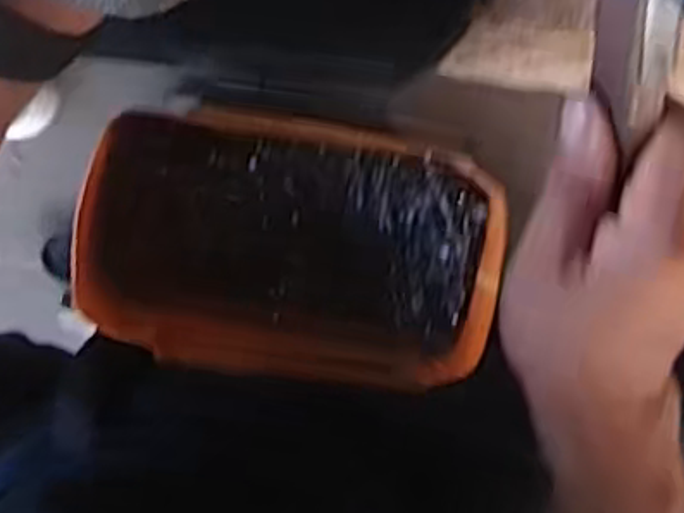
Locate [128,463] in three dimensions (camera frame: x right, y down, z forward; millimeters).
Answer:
(-106, 103, 506)

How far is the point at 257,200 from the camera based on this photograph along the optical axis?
53.1 centimetres

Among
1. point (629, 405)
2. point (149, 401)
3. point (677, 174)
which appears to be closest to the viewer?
point (677, 174)

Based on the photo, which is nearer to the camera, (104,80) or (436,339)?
(436,339)

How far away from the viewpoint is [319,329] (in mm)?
554

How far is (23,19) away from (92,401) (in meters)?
0.270

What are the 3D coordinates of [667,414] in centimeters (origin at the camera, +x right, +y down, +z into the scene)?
(12.9, 6.3, 41.7)

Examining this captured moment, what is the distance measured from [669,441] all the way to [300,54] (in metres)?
0.580

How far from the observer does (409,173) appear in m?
0.544

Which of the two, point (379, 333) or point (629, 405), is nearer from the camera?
point (629, 405)

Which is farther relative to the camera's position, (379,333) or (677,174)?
(379,333)

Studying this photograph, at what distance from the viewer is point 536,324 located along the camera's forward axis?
38.9 centimetres

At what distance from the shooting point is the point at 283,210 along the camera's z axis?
53.6 centimetres

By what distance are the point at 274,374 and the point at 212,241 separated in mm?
76

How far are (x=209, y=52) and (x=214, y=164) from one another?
422 millimetres

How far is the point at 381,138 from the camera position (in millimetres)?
548

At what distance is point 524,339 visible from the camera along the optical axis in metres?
0.397

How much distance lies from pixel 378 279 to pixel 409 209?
42 mm

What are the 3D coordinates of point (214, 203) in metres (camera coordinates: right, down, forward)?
(-0.065, -0.027, 0.523)

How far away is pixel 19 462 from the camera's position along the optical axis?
53.4 centimetres

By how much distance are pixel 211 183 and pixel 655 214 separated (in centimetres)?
23.8

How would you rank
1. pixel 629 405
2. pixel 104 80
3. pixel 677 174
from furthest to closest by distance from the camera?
pixel 104 80 > pixel 629 405 > pixel 677 174

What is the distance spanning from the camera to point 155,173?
1.661 ft
